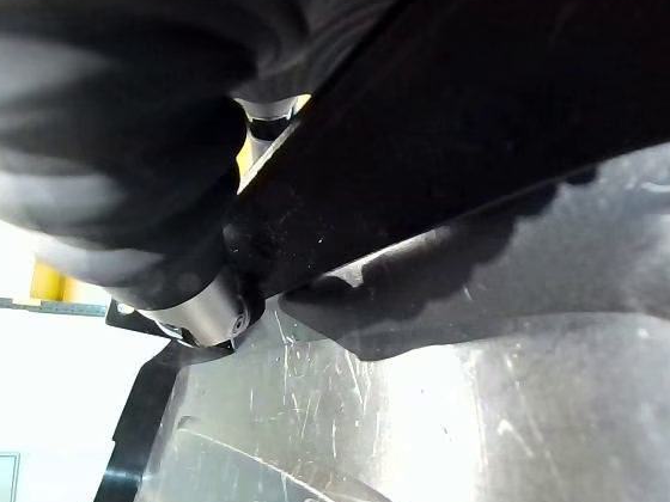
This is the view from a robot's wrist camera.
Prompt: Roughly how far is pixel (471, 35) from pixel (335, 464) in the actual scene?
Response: 11.6 centimeters.

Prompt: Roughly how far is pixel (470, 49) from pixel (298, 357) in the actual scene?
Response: 10.9 centimeters.

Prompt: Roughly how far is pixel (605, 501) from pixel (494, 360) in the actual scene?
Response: 3.3 centimeters.

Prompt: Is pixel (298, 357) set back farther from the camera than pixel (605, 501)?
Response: Yes.

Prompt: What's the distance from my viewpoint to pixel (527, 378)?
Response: 8.6 centimeters.

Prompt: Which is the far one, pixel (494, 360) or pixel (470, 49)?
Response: Pixel (494, 360).

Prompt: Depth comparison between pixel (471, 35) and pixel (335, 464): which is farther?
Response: Pixel (335, 464).

